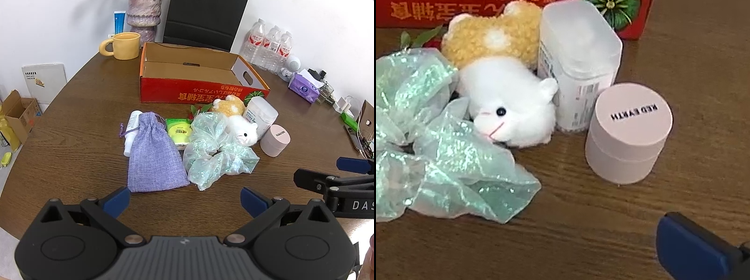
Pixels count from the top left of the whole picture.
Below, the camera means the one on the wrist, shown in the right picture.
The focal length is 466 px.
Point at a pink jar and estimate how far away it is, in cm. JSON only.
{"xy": [629, 133], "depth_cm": 30.1}
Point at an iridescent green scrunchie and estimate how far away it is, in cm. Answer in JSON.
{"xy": [413, 149], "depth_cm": 30.9}
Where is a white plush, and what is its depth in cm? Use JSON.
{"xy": [507, 108], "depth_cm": 32.1}
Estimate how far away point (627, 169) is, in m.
0.317
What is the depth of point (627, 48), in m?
0.430
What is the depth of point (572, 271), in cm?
29.1
